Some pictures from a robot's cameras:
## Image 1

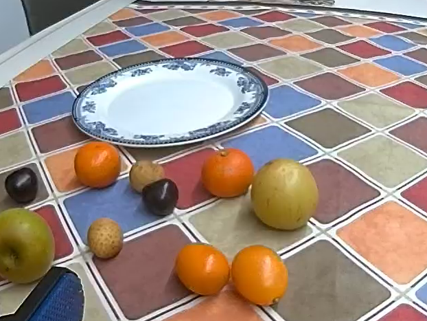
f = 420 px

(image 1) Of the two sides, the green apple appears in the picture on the left.
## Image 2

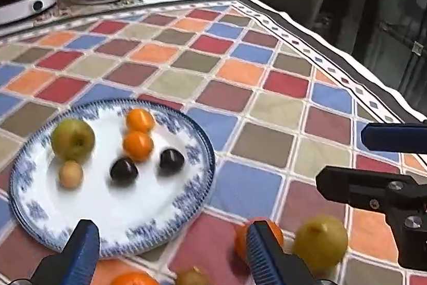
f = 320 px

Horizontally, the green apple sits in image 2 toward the left.
